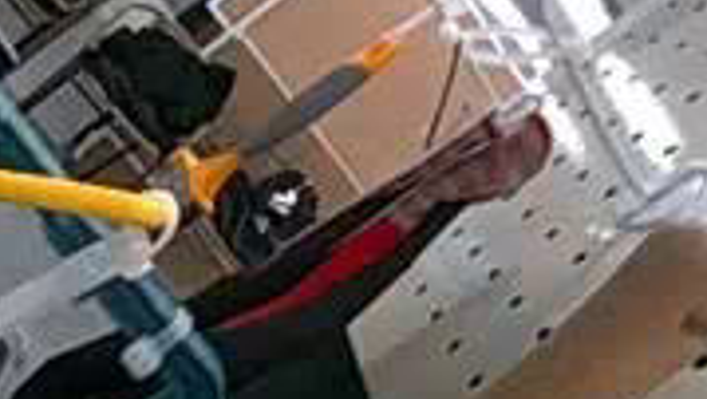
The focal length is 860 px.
pixel (669, 84) distance from viewpoint (meters): 0.41
pixel (238, 53) depth (from camera) (meters): 3.44
Distance (pixel (238, 215), pixel (238, 53)) (meters): 0.73
pixel (238, 215)/pixel (471, 246) closer to camera: pixel (471, 246)
distance from camera to pixel (298, 57) (meters): 3.47
